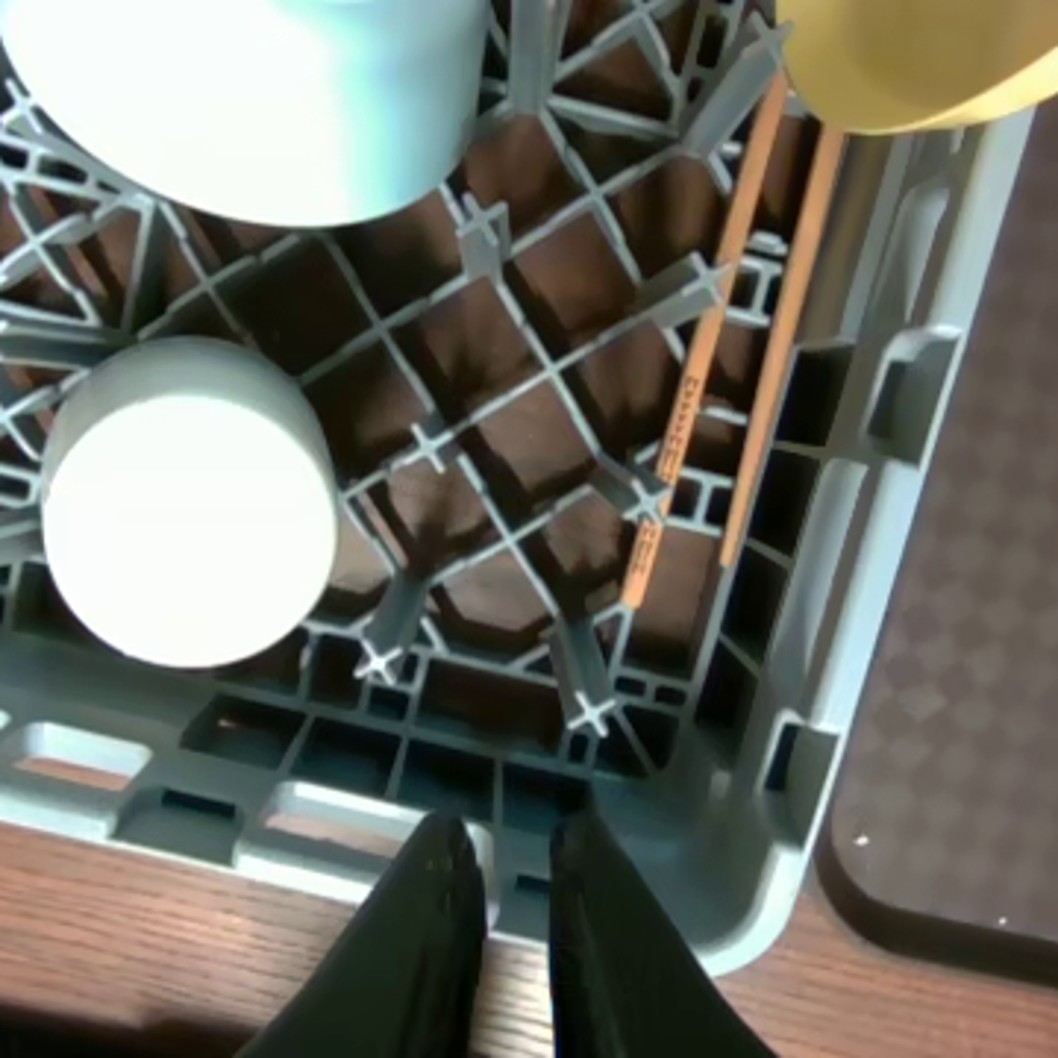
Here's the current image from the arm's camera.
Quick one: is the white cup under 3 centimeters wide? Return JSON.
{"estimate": false}
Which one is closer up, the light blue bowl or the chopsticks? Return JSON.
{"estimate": "light blue bowl"}
